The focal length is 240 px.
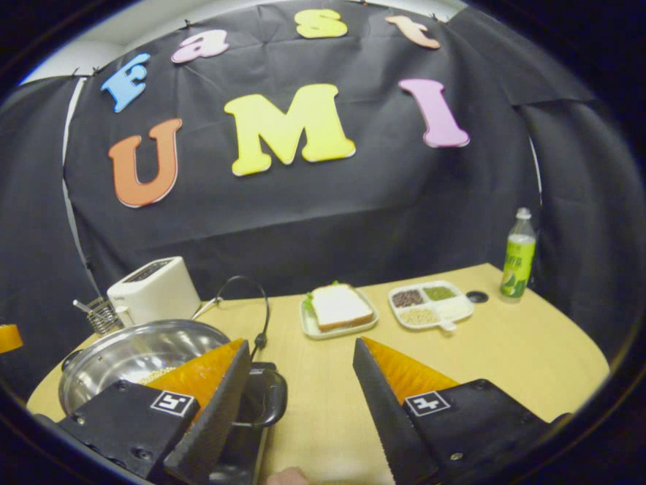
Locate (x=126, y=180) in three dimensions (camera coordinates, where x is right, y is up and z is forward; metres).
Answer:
(-0.646, 0.251, 0.556)

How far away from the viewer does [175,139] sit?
570 millimetres

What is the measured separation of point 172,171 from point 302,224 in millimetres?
452

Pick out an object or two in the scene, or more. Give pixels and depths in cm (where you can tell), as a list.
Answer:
- wooden table [510, 349]
- pot [123, 352]
- green bottle [517, 257]
- sandwich plate [337, 307]: 44.3 cm
- cooktop [240, 451]
- black cable [261, 341]

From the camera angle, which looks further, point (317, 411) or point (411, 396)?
point (317, 411)

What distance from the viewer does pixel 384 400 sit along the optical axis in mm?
76

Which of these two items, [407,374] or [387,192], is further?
[387,192]

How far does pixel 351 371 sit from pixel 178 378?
0.949ft

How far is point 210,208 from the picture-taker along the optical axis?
0.628m

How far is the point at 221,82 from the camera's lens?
536 mm

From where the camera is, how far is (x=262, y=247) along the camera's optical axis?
25.99 inches

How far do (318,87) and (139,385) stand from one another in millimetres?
779

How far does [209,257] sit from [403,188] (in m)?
0.622

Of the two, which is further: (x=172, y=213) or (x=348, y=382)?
(x=172, y=213)

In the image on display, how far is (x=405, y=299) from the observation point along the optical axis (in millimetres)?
470

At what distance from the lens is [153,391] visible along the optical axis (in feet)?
0.183

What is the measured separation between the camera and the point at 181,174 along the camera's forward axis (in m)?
0.599

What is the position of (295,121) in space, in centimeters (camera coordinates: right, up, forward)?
(-6.8, 39.0, 58.1)
